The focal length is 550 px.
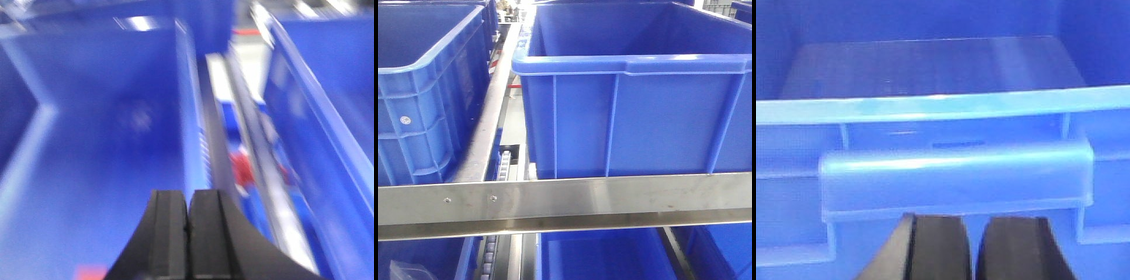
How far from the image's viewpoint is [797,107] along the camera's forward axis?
0.199 metres

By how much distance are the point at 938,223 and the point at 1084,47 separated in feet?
1.427

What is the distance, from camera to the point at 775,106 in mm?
200

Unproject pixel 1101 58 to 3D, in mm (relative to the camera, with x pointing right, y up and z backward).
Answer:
(136, 70, -468)

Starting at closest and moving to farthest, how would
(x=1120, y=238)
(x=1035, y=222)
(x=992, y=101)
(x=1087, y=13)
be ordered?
(x=1035, y=222)
(x=992, y=101)
(x=1120, y=238)
(x=1087, y=13)

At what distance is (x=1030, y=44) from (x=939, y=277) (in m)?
0.527

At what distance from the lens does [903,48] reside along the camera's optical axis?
0.600 metres

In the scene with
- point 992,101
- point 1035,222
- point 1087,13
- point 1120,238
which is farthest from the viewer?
point 1087,13

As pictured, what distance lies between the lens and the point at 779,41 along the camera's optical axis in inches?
20.57

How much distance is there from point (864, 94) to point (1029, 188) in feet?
1.106

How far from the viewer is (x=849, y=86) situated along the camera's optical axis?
0.535 m

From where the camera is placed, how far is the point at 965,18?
1.975 ft

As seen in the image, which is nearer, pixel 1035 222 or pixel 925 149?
pixel 1035 222

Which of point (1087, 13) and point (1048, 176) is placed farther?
point (1087, 13)

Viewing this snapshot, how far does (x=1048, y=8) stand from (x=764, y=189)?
44.8 centimetres

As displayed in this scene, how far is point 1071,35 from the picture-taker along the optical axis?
555 millimetres

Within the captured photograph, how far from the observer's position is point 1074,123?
0.691ft

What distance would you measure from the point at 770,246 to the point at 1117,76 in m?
0.299

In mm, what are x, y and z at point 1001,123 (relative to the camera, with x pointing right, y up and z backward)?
(22, 6, -205)

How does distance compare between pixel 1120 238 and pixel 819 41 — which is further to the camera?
pixel 819 41

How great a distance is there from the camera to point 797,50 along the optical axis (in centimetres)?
59.0

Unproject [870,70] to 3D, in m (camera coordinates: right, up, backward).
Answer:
(-0.074, 0.071, -0.559)

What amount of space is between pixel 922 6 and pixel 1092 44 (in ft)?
0.642
